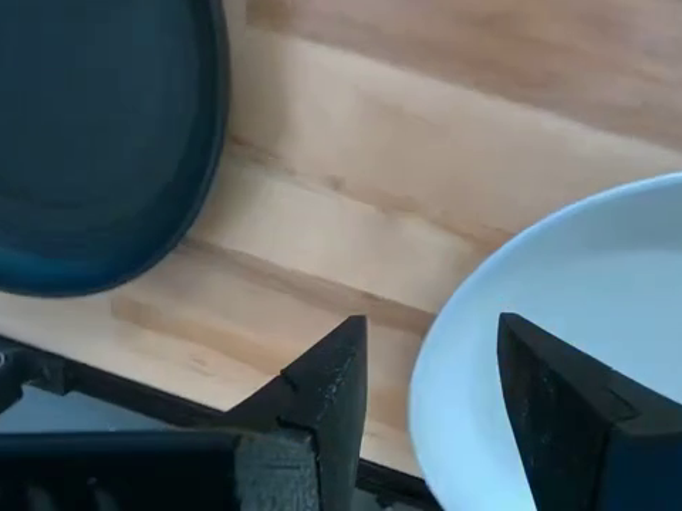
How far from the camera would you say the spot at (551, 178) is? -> 6.2 inches
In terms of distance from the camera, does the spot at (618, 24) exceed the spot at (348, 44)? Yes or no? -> No
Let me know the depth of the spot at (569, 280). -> 6.3 inches
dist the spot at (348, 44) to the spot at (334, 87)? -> 0.6 inches
